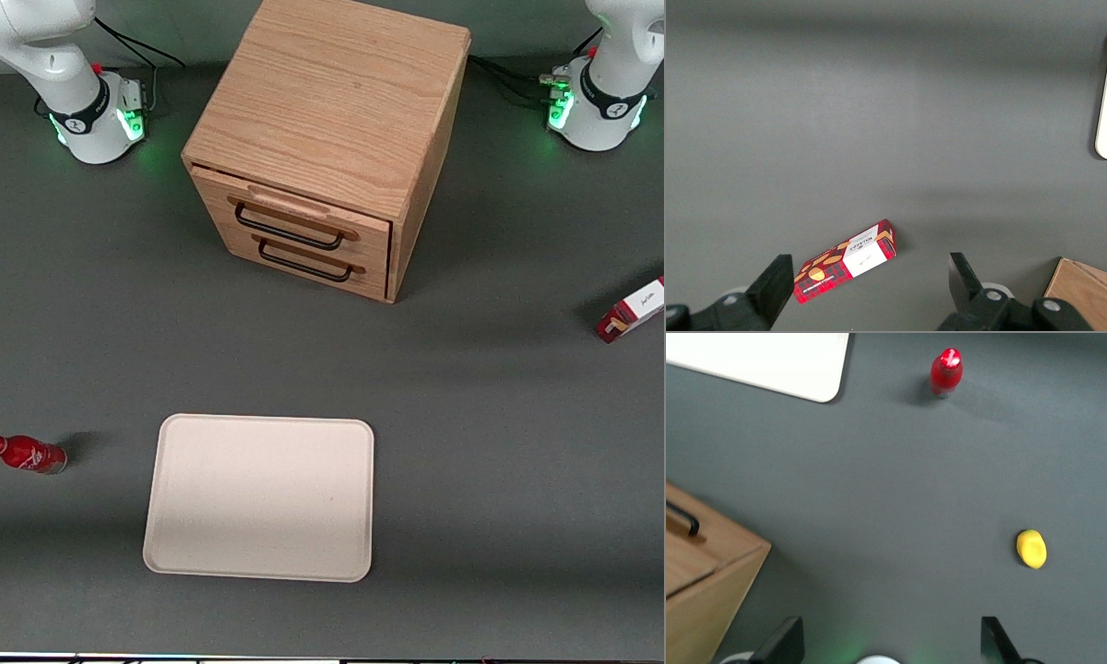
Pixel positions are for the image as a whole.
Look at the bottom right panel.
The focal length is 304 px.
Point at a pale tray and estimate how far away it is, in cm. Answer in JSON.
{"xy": [770, 361], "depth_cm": 59.6}
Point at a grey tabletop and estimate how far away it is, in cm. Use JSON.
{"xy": [912, 510], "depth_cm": 65.5}
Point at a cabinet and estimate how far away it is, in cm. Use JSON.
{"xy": [696, 588], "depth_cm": 45.9}
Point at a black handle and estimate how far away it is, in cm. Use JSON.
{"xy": [680, 511], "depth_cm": 53.2}
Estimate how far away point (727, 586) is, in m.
0.566
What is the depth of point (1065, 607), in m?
0.693
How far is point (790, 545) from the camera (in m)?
0.686
